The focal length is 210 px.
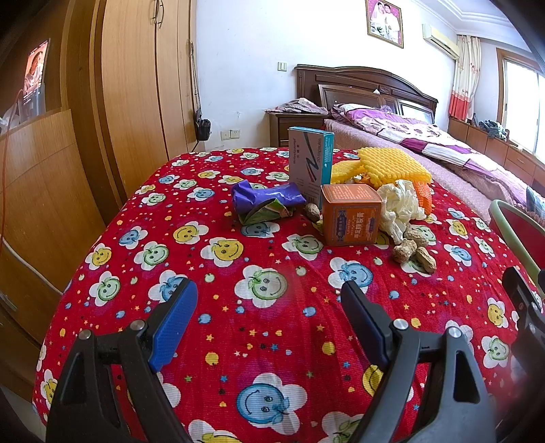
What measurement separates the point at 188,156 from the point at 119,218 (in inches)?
9.93

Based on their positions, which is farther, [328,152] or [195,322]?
[328,152]

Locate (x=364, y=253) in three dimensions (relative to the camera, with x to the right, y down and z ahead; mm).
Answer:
(86, 25, 175)

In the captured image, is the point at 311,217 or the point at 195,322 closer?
the point at 195,322

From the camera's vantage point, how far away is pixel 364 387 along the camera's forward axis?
83 millimetres

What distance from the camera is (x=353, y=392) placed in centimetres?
8.3

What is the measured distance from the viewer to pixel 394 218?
0.554ft

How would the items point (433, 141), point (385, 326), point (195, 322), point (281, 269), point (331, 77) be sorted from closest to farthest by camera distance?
point (385, 326) < point (195, 322) < point (281, 269) < point (433, 141) < point (331, 77)

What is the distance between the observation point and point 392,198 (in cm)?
16.8

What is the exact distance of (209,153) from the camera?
1.426 feet

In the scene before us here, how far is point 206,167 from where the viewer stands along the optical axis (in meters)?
0.37

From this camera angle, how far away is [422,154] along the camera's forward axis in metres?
0.90

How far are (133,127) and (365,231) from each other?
58.5 centimetres

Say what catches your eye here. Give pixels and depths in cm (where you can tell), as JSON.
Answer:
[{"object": "table", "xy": [273, 341], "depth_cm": 11.7}, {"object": "tissue", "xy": [400, 204], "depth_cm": 17.0}, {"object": "small box", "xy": [351, 218], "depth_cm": 16.8}, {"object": "wrapper", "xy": [266, 201], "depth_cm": 19.8}, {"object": "foam nets", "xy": [392, 167]}, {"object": "tall box", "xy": [310, 164], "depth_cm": 21.5}]

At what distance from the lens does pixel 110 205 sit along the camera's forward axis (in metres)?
0.38

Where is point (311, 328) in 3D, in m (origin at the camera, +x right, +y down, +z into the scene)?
(0.027, 0.067, 0.123)

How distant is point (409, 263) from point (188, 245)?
21.0cm

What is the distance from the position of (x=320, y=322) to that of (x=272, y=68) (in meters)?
2.05
